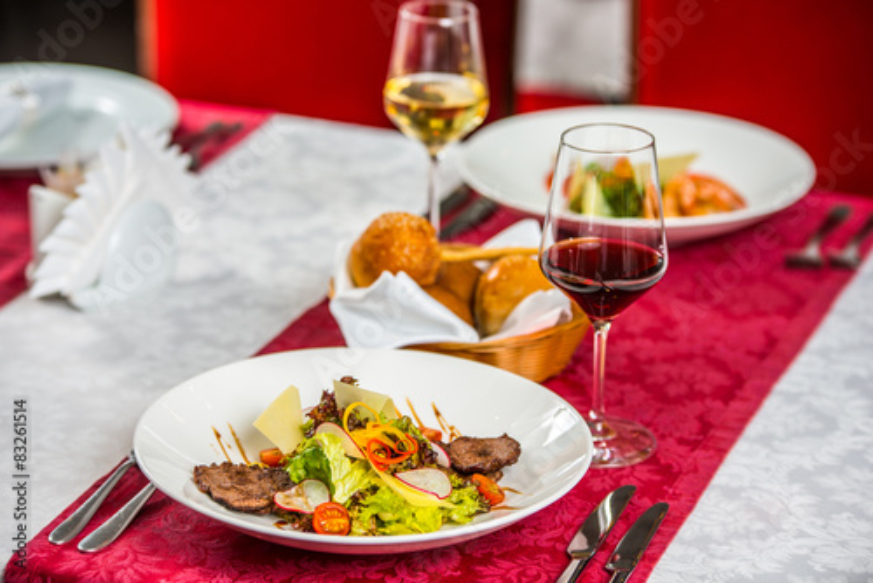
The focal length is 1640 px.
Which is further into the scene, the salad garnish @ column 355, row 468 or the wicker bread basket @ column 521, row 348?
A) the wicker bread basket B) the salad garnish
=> A)
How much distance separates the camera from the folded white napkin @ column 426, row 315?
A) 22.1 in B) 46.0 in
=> B)
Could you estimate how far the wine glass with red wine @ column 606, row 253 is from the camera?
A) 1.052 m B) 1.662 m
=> A)
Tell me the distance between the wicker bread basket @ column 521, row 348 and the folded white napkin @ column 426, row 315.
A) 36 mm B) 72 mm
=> B)
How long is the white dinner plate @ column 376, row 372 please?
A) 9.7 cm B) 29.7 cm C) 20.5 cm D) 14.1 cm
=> B)
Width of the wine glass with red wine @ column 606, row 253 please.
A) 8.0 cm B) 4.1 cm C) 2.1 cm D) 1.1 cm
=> A)
